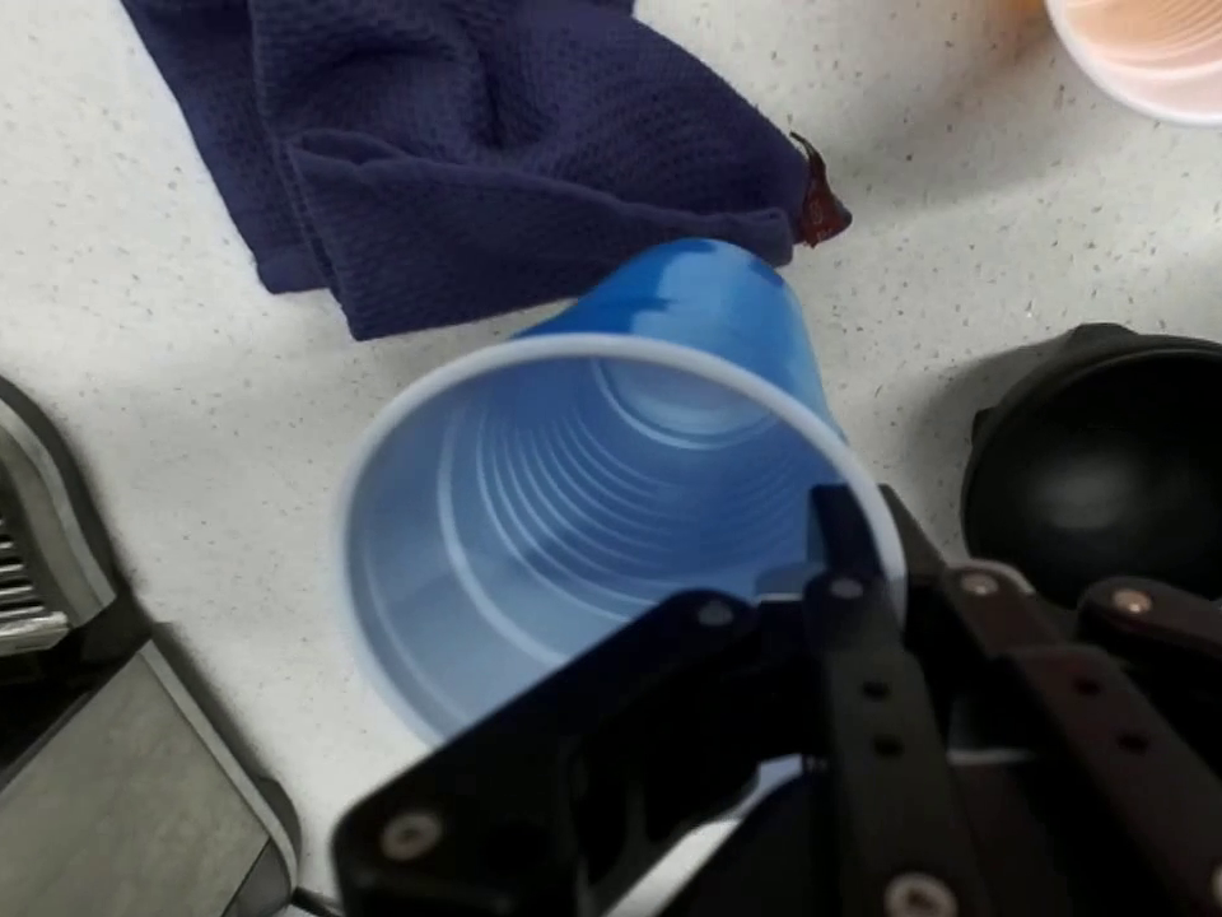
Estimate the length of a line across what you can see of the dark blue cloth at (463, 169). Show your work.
True size ≈ 22.2 cm
Endpoints: (209, 169), (806, 169)
Apparent size = 806 - 209 = 597 px
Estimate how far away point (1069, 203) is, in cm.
34.6
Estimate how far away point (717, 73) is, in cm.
33.1
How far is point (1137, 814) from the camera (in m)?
0.08
